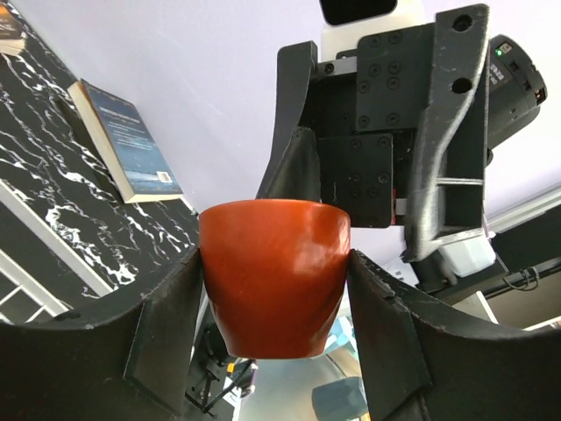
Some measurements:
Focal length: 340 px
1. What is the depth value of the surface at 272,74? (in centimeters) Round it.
64 cm
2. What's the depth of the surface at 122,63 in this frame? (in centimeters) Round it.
64 cm
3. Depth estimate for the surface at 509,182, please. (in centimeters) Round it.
72 cm
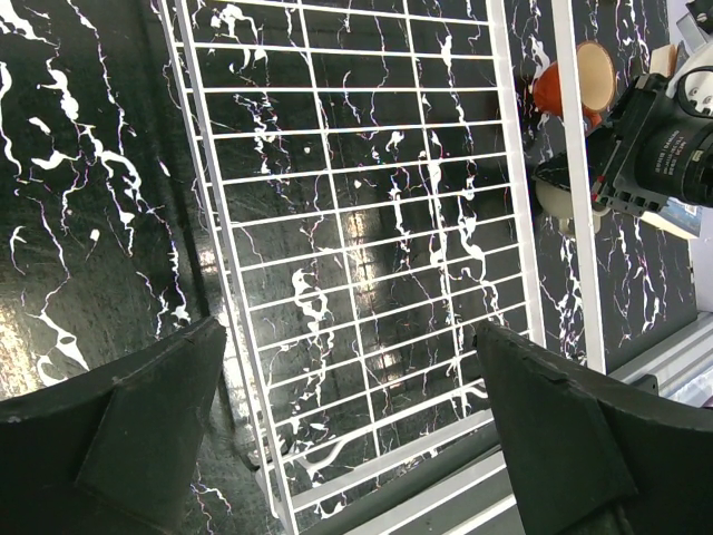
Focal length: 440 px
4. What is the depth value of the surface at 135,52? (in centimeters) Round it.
27 cm
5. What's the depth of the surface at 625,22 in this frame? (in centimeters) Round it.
51 cm
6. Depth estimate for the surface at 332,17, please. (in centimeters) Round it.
33 cm
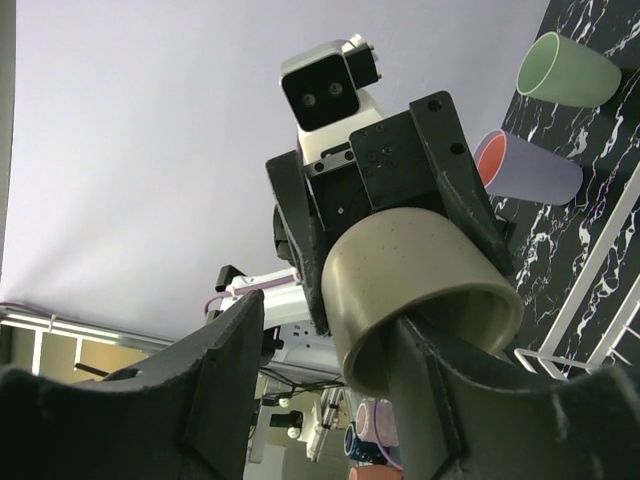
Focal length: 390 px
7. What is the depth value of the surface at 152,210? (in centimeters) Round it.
82 cm
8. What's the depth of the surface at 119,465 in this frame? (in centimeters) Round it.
5 cm
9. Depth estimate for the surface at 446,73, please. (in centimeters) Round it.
76 cm
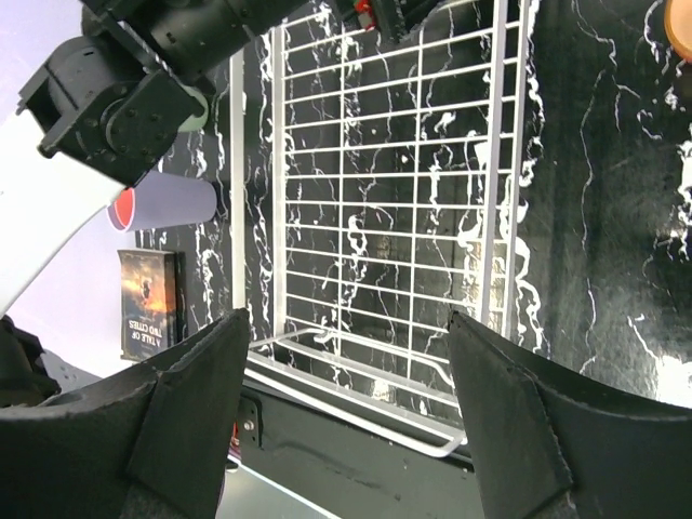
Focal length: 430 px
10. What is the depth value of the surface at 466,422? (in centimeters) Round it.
12 cm
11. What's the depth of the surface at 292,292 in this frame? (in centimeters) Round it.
54 cm
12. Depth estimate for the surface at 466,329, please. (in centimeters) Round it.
12 cm
